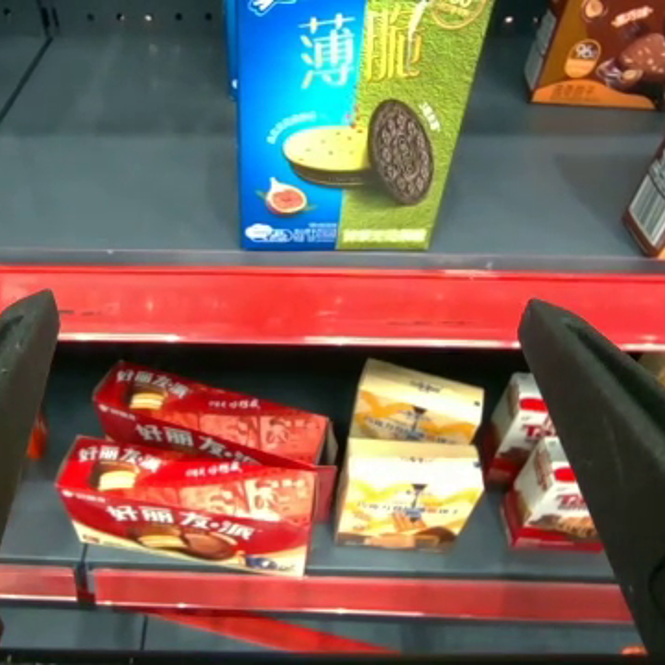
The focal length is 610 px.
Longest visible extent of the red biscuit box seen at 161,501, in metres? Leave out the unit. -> 0.231
